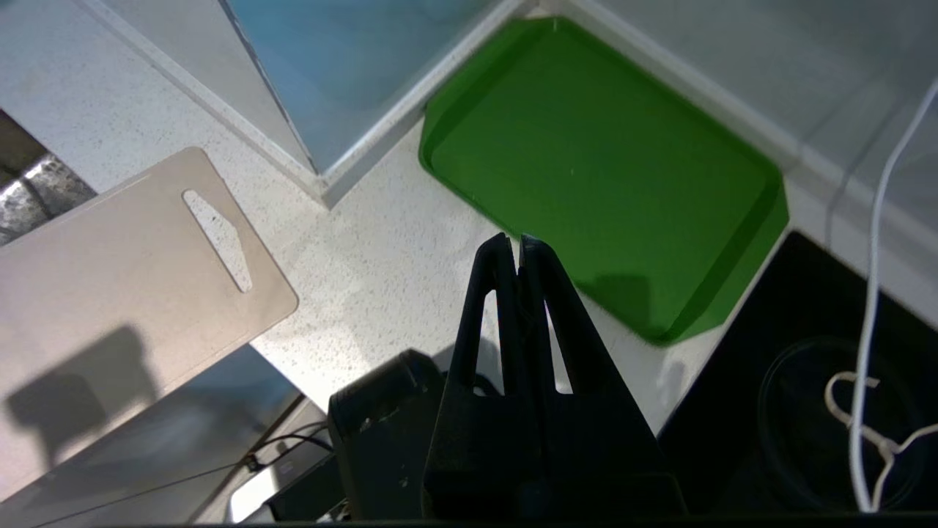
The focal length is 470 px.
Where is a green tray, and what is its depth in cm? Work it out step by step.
Location: (565, 141)
Edge pixels: (464, 67), (749, 280)
Span in the image = √((749 − 464)² + (280 − 67)²) = 356 px
Actual span ≈ 43.1 cm
Distance = focal length × actual span ÷ span in the image = 470 × 43.1 ÷ 356 = 56.9 cm
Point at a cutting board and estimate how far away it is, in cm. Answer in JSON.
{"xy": [128, 310], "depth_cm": 52.1}
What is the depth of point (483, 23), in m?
0.61
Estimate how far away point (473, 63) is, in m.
0.61
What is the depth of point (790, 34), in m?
0.45
